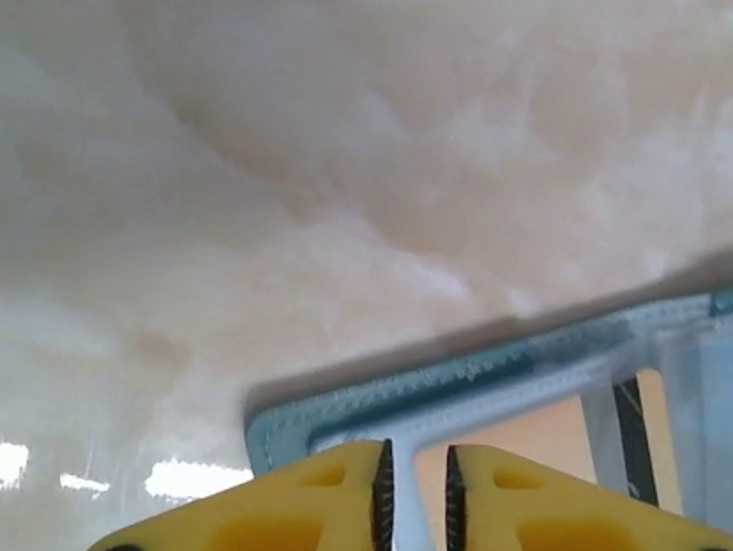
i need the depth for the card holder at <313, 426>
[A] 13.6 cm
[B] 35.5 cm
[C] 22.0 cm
[A]
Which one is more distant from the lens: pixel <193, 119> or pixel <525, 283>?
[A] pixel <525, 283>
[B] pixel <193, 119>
[A]
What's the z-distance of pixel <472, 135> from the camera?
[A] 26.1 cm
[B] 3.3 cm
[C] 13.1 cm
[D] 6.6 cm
[C]
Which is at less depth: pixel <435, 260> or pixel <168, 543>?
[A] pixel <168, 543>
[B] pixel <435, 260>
[A]
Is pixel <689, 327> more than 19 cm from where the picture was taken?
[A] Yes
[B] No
[B]
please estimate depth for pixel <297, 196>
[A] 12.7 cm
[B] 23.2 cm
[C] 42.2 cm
[A]
